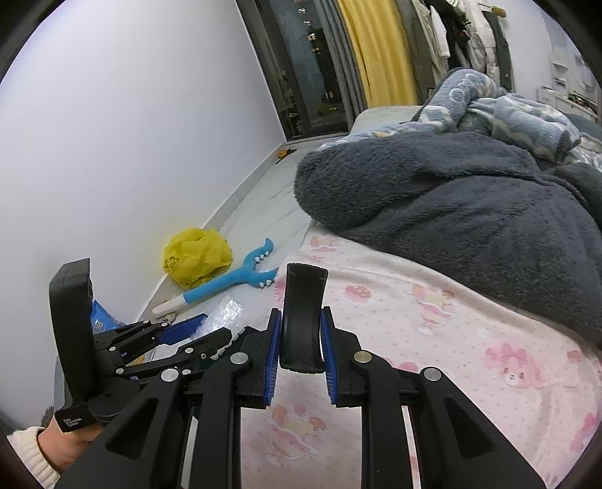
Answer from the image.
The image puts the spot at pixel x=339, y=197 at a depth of 26.8 centimetres.
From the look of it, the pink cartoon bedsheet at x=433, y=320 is 19.0 centimetres from the camera.
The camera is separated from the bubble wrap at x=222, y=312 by 21.4 centimetres.
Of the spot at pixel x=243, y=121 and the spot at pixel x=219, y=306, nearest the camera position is the spot at pixel x=219, y=306.
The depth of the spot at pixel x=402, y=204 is 23.8 centimetres.
